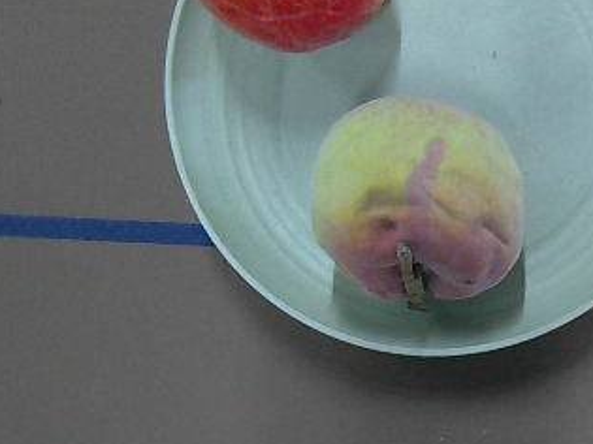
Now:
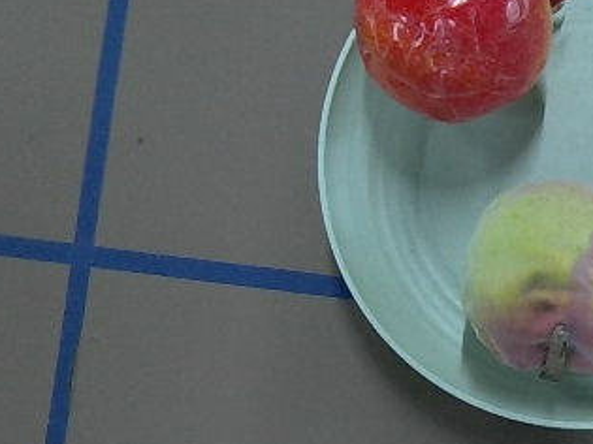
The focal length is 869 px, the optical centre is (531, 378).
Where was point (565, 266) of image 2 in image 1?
[400, 179]
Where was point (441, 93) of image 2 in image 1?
[272, 15]
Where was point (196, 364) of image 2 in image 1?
[70, 325]
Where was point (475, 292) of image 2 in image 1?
[317, 217]
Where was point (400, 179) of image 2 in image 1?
[258, 119]
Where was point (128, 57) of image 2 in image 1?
out of view
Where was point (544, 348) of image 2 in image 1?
[398, 272]
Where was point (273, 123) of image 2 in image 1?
[131, 74]
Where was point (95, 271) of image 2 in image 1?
out of view
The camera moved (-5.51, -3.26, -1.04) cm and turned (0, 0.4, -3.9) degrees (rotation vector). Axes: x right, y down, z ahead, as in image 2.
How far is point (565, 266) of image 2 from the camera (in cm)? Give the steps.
Same point in image 1: (400, 179)
Lens distortion: small
Corrected for the turn = (400, 179) rotated by (0, -0.4, 3.9) degrees = (408, 170)
Disparity in x = 408 − 565 = -157 px
Pixels from centre = 408 − 531 = -123 px
Depth = (focal length × move right − pixels from centre × move ahead) / disparity = (869 × (-5.51) − (-123) × (-1.04)) / (-157) = (-4788.19 − 127.92) / (-157) = -4916.11 / (-157) = 31.3 cm
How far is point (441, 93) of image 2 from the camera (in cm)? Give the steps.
Same point in image 1: (272, 15)
Lens distortion: small
Corrected for the turn = (272, 15) rotated by (0, -0.4, 3.9) degrees = (291, -3)
Disparity in x = 291 − 441 = -150 px
Pixels from centre = 291 − 531 = -240 px
Depth = (focal length × move right − pixels from centre × move ahead) / disparity = (869 × (-5.51) − (-240) × (-1.04)) / (-150) = (-4788.19 − 249.6) / (-150) = -5037.79 / (-150) = 33.6 cm
